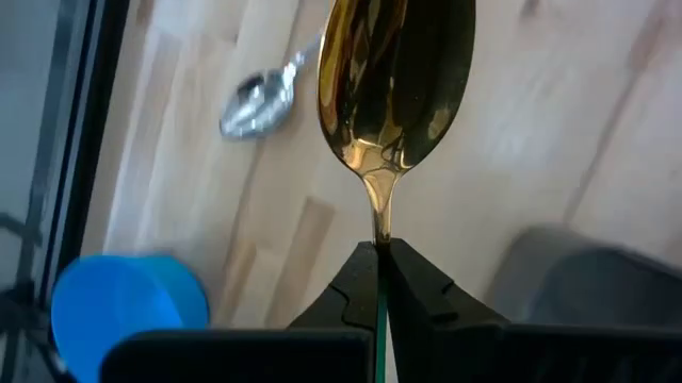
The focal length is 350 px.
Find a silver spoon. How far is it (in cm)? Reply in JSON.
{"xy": [261, 101], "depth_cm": 23.5}
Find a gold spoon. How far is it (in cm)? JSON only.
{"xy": [396, 52], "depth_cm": 9.6}
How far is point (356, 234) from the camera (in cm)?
25.0
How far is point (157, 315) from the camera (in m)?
0.299
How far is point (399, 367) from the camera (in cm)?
8.0
